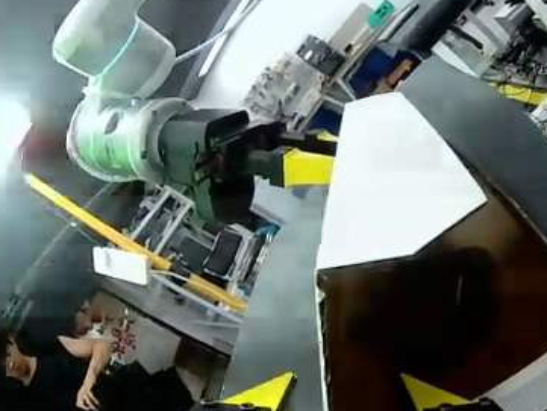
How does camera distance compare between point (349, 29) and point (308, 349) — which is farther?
point (349, 29)

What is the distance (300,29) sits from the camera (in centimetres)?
428.7

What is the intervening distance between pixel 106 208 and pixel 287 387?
461.3 centimetres

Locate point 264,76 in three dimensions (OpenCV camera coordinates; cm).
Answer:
(-22.9, -206.7, 487.5)

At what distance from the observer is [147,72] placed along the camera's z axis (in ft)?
1.24

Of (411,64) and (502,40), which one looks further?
(411,64)

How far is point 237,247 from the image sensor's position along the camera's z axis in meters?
2.18

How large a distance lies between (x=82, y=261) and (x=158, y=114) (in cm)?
370.3

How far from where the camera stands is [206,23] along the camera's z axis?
417.7 centimetres

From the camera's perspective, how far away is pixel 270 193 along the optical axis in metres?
4.60

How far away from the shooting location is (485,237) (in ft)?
0.54

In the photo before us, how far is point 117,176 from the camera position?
377 millimetres

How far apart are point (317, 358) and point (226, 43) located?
5.29 metres

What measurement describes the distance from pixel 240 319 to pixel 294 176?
309.5 cm

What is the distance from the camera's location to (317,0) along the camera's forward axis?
3.97m

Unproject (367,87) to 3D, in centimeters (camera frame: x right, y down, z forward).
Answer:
(122.8, -171.1, 418.7)

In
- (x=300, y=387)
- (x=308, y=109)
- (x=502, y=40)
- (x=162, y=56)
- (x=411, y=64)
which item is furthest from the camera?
(x=308, y=109)
